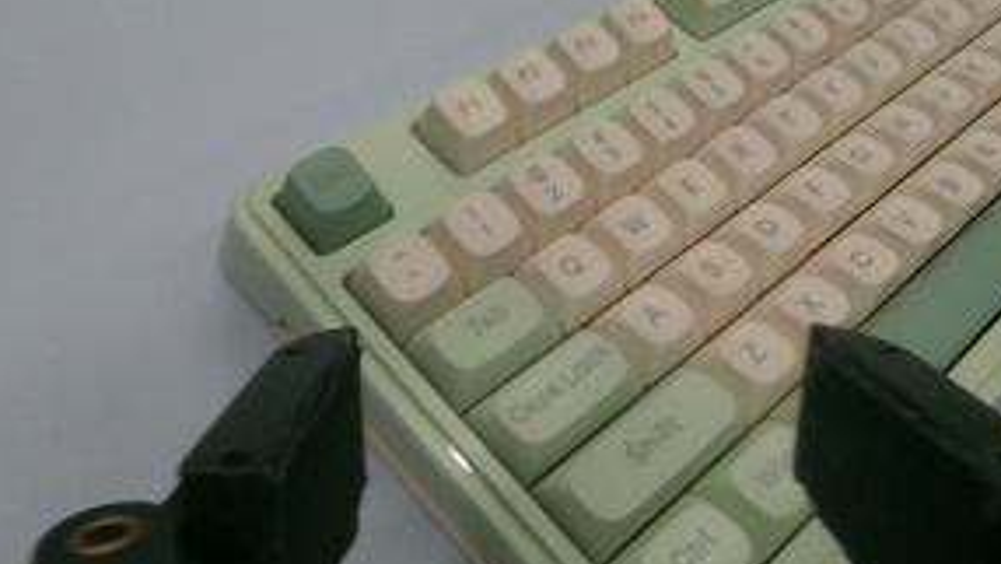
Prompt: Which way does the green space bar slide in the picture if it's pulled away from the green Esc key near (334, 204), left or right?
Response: right

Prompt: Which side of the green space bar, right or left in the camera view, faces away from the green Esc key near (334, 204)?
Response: right

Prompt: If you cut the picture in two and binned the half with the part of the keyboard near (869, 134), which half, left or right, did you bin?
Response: right

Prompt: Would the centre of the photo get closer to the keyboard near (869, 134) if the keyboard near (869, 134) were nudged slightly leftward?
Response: yes

